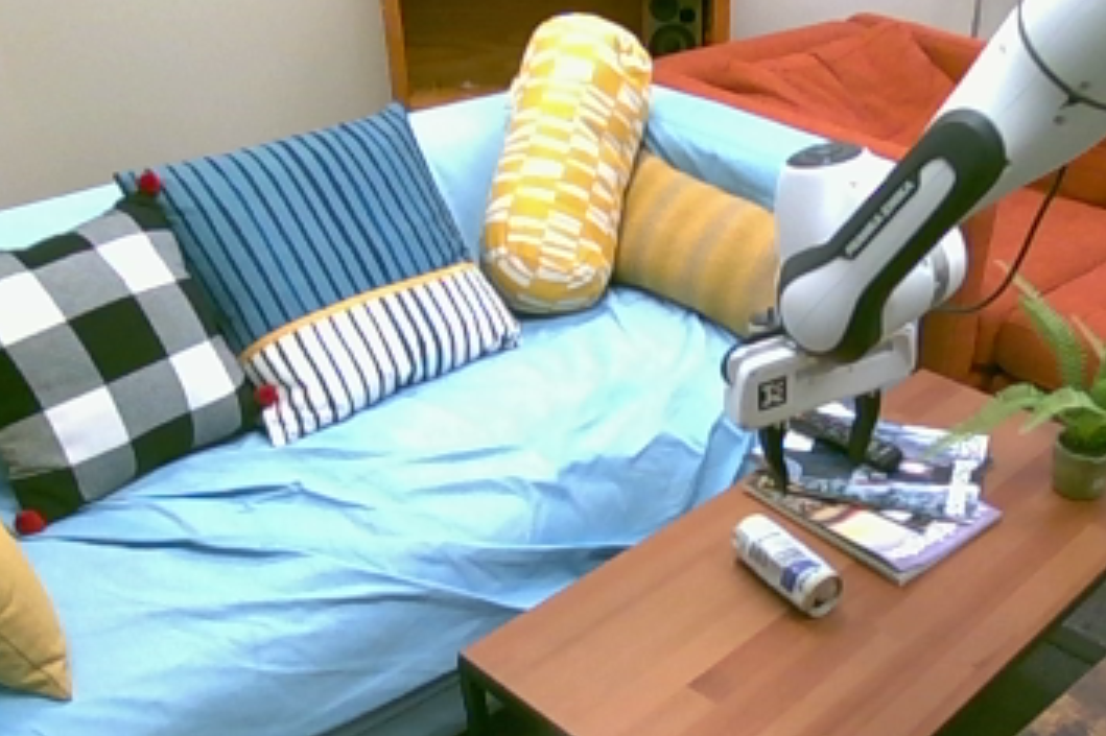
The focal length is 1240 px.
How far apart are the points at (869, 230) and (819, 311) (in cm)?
8.2
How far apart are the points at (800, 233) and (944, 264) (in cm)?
12.9
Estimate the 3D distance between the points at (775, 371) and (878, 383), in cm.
12.7
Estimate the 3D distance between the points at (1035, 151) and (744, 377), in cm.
37.1
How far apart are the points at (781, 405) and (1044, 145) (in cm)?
40.0
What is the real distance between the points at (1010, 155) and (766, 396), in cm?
37.6
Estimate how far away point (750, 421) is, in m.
1.176
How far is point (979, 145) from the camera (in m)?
0.850
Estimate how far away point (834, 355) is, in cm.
99.7
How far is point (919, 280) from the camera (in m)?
1.014
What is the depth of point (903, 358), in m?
1.221
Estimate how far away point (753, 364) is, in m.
1.143
